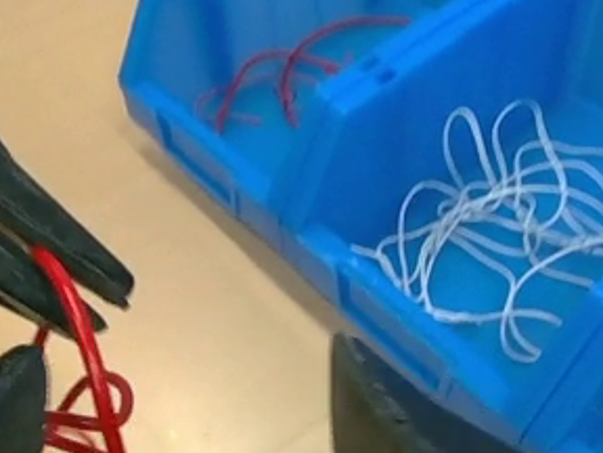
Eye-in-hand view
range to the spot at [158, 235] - 48.3 cm.
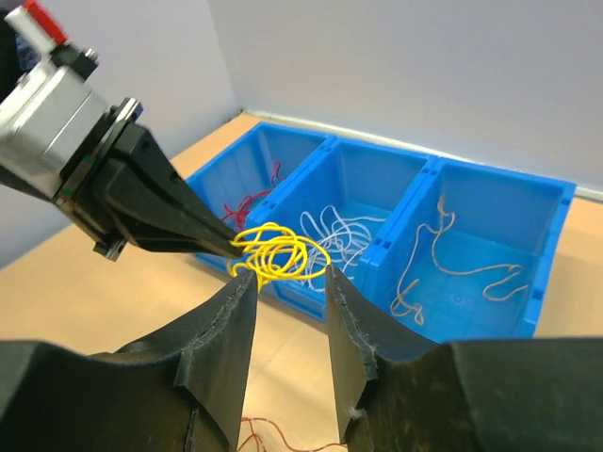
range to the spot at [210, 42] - 84.7 cm.
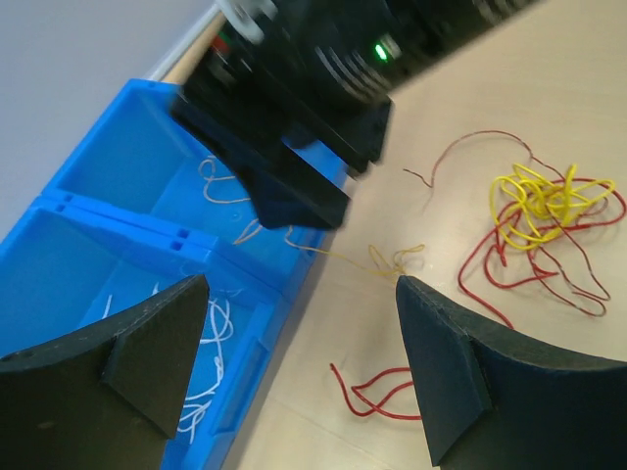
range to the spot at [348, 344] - 32.7 cm.
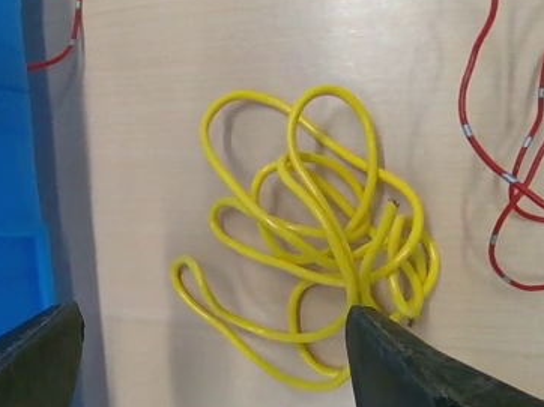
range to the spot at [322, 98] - 17.8 cm.
